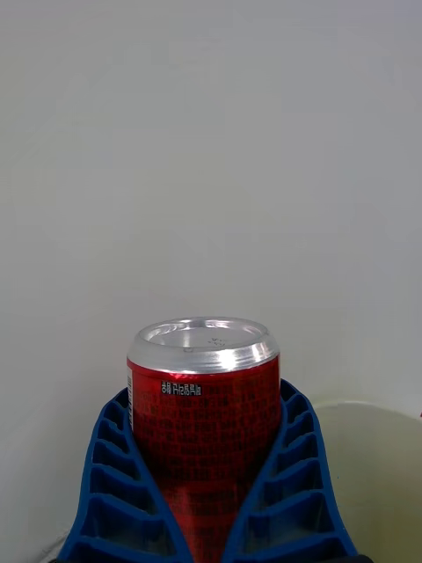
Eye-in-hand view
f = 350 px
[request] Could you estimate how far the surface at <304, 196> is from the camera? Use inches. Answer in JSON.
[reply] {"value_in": 11}
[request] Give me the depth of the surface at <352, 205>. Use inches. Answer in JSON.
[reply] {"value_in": 12}
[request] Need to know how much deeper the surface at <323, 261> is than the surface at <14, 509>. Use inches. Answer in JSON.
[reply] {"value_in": 4}
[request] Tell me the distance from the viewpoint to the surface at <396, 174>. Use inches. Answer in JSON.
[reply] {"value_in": 13}
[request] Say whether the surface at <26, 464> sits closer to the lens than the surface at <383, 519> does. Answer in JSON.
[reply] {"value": true}
